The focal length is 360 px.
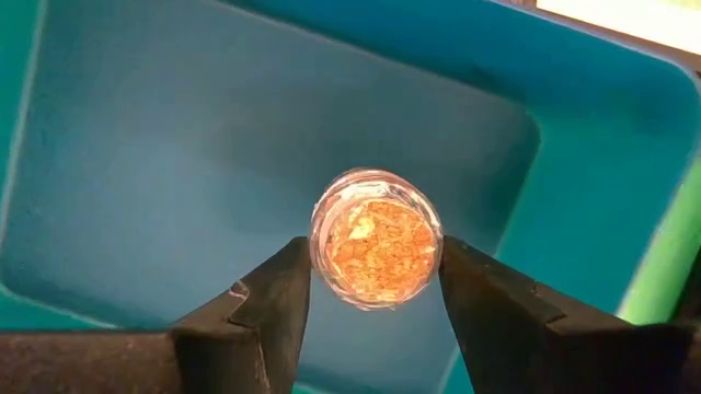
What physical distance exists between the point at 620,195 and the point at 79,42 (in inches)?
9.40

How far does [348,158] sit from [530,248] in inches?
3.68

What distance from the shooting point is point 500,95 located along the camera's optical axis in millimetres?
165

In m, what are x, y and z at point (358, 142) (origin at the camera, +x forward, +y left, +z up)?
(0.171, -0.005, 0.025)

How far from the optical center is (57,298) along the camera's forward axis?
18.5 centimetres

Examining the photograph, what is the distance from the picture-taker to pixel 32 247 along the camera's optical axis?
18.1cm

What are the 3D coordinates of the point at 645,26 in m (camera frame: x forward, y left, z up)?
(0.160, -0.134, 0.076)

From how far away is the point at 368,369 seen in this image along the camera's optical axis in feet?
0.618

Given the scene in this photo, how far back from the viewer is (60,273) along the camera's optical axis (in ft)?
0.600

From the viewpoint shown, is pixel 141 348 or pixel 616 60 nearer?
pixel 141 348

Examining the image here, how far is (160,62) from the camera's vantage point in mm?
167

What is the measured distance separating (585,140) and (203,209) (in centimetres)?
17.7

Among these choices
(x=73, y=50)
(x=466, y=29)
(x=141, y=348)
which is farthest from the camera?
(x=73, y=50)

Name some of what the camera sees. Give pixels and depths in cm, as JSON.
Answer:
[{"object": "spice jar", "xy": [375, 238], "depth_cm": 10.3}]

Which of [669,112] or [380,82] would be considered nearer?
[669,112]

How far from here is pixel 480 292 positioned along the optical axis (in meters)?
0.082

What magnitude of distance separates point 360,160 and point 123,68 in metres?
0.121

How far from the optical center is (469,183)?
17.3 cm
